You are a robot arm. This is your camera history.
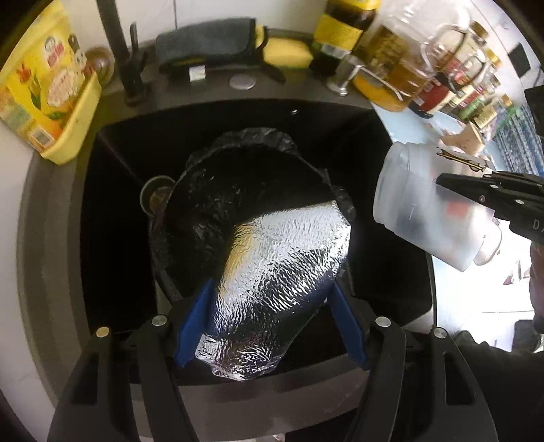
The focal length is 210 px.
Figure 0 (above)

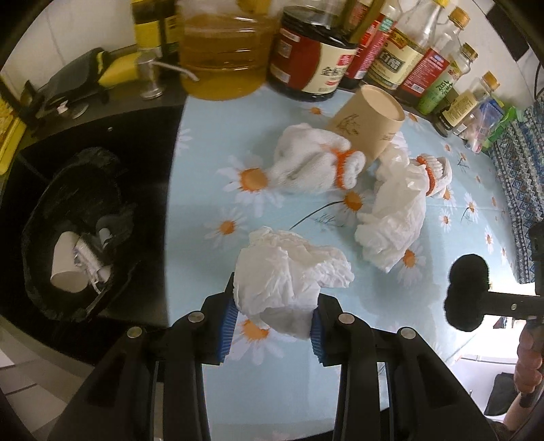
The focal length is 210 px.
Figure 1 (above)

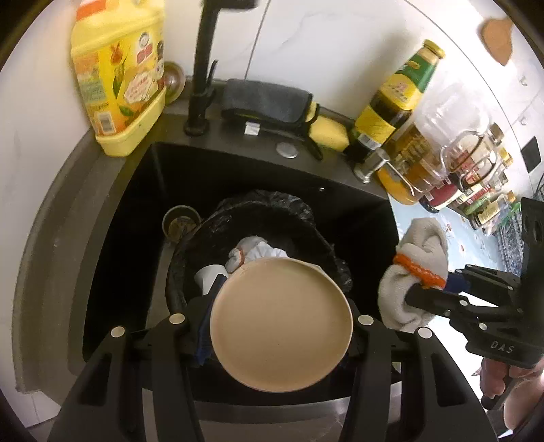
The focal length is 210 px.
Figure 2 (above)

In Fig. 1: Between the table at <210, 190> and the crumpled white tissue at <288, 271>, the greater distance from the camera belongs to the table.
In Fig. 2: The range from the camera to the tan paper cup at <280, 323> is seven centimetres.
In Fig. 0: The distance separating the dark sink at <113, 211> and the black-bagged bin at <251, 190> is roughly twenty-three centimetres.
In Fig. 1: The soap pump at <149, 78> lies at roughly seventeen centimetres from the camera.
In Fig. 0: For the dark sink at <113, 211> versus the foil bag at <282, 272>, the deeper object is the dark sink.
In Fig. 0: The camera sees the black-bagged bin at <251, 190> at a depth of thirty-five centimetres.
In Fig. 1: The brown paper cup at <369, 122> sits fifteen centimetres from the camera.
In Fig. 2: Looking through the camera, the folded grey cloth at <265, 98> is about twenty-eight centimetres away.
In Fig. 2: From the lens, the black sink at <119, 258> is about twenty-one centimetres away.
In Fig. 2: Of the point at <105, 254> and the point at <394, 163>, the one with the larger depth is the point at <394, 163>.
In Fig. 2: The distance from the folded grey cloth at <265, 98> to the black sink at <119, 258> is thirty centimetres.
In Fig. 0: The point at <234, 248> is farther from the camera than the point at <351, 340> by four centimetres.
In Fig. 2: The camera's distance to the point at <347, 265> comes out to thirty-one centimetres.
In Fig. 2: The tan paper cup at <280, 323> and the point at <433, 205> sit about forty-five centimetres from each other.
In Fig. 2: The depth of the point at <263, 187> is thirty-three centimetres.
